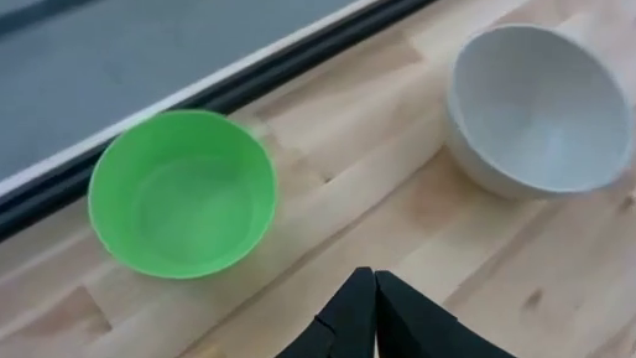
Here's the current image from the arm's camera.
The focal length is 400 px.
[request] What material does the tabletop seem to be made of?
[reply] Light-coloured wood
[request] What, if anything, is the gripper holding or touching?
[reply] The gripper doesn't appear to be holding or touching anything.
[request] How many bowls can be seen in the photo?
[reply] There are two bowls.
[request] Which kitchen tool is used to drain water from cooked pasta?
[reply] A colander
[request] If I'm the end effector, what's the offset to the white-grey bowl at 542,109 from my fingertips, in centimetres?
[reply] 18.5 cm right, 2.2 cm up and 29.8 cm forward, relative to the hand.
